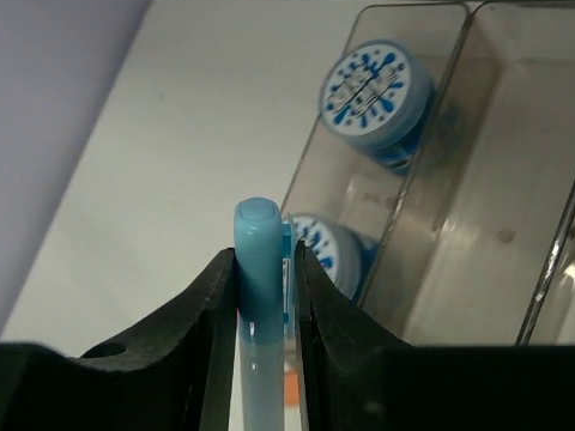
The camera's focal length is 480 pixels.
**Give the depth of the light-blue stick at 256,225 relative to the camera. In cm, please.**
The depth is 13.2 cm.

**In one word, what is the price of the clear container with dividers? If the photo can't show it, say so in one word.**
Unknown

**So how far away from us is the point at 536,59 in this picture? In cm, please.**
28.0 cm.

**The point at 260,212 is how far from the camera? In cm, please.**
Its depth is about 13.5 cm.

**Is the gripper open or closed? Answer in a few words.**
Closed around an object

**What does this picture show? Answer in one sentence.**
A dark gripper holds a light-blue stick-like object above a pale surface, beside a clear divided container with round, white-lidded containers in it.

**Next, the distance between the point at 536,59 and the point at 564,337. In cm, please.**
Looks like 16.0 cm.

